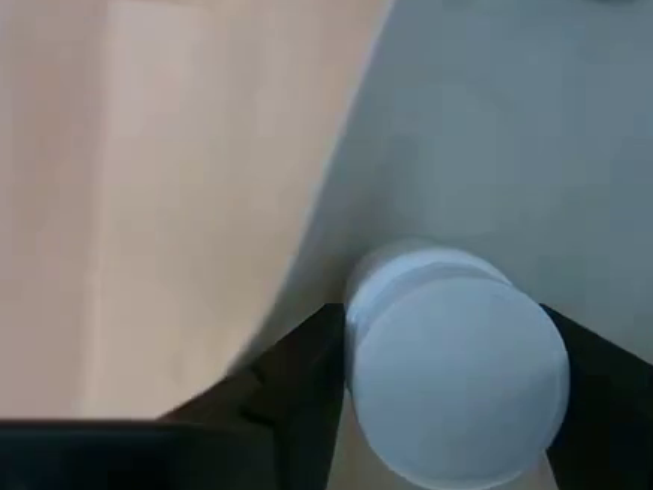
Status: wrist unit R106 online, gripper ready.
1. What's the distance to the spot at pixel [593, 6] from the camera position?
That's 13.5cm.
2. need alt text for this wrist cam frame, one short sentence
A blurry close-up of a white round-topped object between dark gripper fingers.
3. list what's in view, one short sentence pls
A white round-topped object, dark gripper fingers, a grey surface and a pale wood-look surface.
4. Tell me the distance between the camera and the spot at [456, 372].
The depth is 7.5cm.
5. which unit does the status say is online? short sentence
The status says unit R106 is online.
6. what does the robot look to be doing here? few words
Gripping a round-topped object
